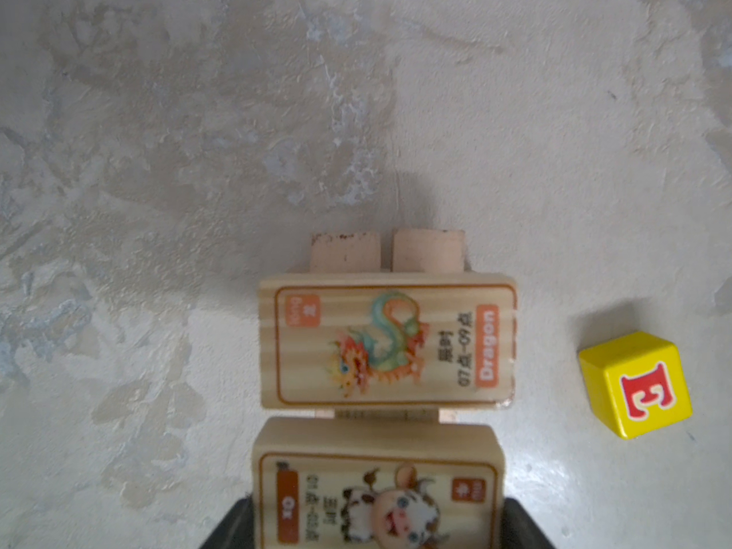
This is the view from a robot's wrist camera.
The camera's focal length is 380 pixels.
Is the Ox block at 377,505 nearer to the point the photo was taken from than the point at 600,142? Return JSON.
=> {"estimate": true}
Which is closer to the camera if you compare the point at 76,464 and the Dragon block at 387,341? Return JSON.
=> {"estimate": "Dragon block at 387,341"}
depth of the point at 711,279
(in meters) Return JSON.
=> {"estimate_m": 0.157}
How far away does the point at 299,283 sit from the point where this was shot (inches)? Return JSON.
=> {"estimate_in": 3.5}
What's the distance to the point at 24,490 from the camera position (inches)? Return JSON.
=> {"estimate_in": 7.0}
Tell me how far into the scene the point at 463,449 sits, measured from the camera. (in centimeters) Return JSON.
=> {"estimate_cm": 9.0}
